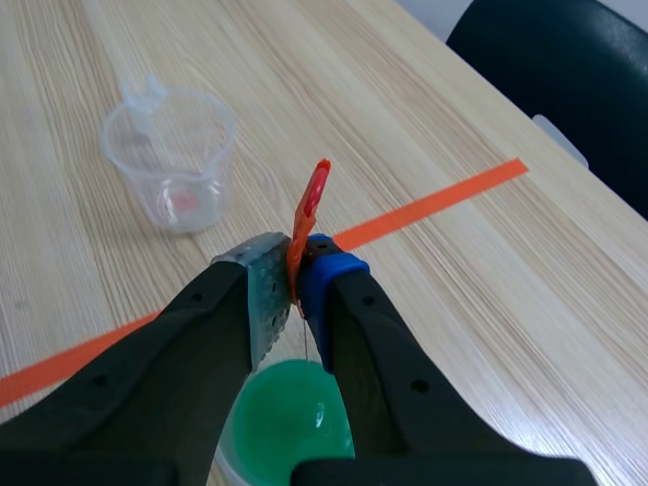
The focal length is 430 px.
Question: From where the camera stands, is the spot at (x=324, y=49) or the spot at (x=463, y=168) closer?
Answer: the spot at (x=463, y=168)

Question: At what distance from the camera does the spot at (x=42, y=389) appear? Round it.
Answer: 29 centimeters

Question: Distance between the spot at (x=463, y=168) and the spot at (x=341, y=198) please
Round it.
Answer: 14 centimeters

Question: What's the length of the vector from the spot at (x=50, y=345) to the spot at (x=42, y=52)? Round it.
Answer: 36 centimeters

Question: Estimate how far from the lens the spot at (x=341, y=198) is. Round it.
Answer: 40 centimeters

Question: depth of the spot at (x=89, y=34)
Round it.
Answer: 51 centimeters

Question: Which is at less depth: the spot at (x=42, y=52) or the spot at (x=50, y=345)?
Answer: the spot at (x=50, y=345)

